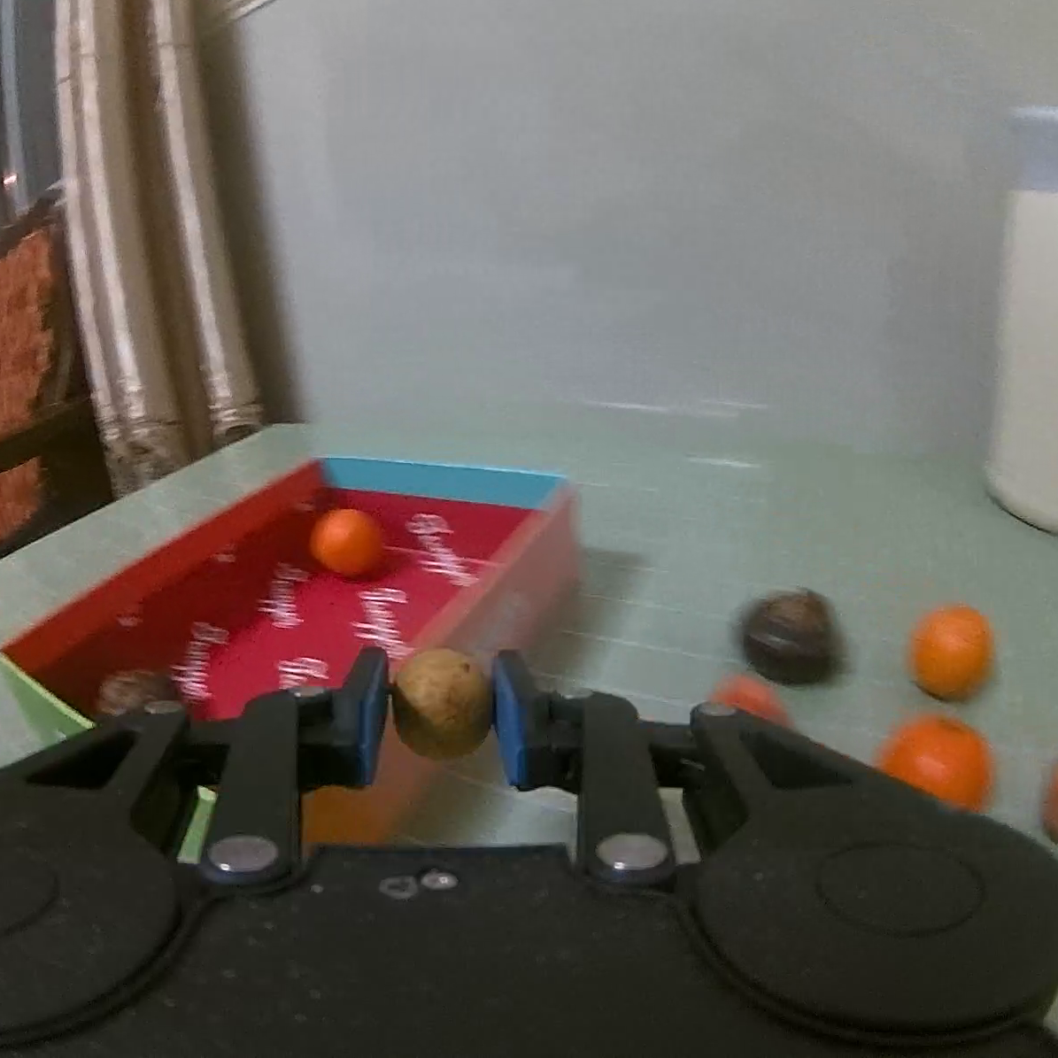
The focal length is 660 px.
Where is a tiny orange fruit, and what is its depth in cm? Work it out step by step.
Position in the image: (345, 540)
Edge pixels: (313, 528), (383, 556)
Size in the image = sqrt((383 - 313)^2 + (556 - 528)^2) = 75 px
Real size ≈ 4.2 cm
Depth = focal length * real size / size in the image = 660 * 4.2 / 75 = 37.0 cm
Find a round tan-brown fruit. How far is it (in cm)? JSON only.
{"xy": [444, 691], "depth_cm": 11.4}
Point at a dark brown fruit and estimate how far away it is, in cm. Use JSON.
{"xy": [788, 632], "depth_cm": 23.3}
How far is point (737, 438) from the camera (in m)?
0.503
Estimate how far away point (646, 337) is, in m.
0.525
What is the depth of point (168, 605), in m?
0.309
